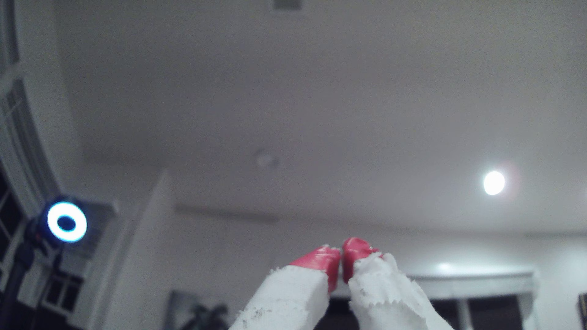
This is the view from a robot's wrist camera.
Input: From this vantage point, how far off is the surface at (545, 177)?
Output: 5.0 ft.
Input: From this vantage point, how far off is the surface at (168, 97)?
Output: 4.7 ft.
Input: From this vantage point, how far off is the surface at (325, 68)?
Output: 4.3 ft.
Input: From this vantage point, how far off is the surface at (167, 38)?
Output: 4.1 ft.
